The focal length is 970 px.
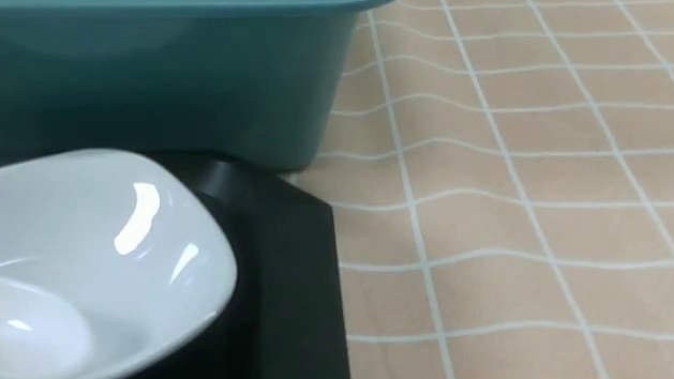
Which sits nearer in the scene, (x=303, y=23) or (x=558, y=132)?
(x=303, y=23)

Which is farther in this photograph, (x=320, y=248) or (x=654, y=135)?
(x=654, y=135)

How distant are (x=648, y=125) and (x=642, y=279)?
0.396 feet

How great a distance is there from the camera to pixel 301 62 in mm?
374

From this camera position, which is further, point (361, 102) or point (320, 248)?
point (361, 102)

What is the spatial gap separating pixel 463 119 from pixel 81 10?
0.637ft

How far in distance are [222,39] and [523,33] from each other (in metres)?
0.24

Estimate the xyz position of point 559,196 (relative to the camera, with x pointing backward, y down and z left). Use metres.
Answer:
(-0.411, 0.003, -0.091)

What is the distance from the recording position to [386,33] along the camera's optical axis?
1.783 feet

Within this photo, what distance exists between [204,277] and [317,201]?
65mm

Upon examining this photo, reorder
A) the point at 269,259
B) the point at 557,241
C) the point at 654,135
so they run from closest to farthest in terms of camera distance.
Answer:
1. the point at 269,259
2. the point at 557,241
3. the point at 654,135

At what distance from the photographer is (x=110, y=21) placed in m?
0.35

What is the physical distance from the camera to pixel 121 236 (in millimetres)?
341

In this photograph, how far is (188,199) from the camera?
1.088 feet

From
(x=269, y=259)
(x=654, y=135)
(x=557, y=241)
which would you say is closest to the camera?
(x=269, y=259)

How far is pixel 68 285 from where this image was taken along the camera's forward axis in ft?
1.08

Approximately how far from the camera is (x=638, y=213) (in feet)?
1.32

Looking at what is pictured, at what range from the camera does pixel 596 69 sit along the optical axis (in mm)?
515

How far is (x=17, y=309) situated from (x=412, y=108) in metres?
0.23

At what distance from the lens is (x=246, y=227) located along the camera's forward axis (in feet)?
1.18

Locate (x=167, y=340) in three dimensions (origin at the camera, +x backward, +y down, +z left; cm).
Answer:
(-27.2, 4.3, 4.8)

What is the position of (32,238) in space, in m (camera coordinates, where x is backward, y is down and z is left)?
(-0.341, 0.017, 0.109)

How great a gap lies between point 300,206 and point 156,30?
0.08 m
